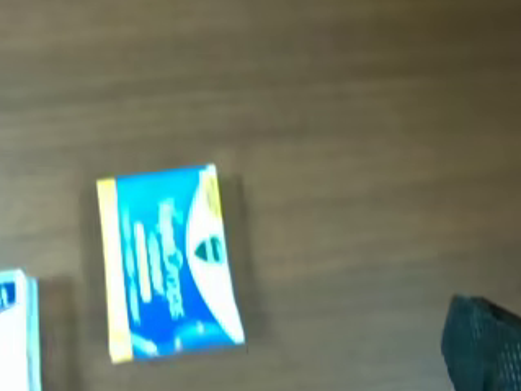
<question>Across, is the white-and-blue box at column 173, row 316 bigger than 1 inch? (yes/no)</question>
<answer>yes</answer>
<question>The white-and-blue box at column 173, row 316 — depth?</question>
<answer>12.6 inches</answer>
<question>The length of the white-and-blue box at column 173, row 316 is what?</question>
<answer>4.4 inches</answer>
